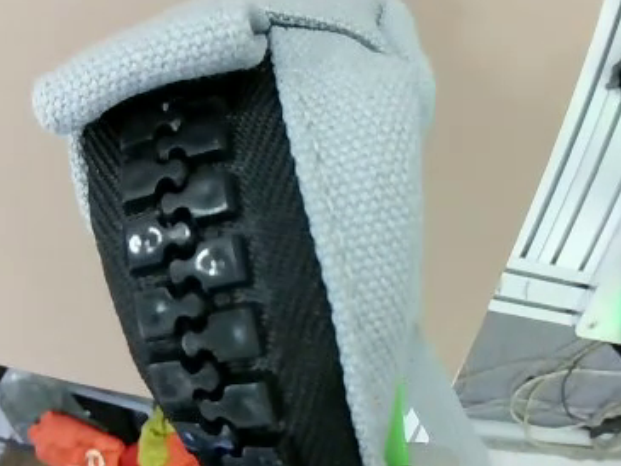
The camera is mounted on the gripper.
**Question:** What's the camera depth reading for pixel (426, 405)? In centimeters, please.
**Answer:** 14.3 cm

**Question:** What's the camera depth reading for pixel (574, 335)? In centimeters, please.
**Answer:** 146.9 cm

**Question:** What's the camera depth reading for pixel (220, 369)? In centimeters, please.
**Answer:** 6.4 cm

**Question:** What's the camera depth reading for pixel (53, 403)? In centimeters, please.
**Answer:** 151.8 cm

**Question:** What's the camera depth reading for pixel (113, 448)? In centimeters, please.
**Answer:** 152.6 cm

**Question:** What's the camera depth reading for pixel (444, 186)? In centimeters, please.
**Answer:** 33.3 cm

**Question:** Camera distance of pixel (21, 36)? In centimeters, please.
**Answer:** 29.2 cm

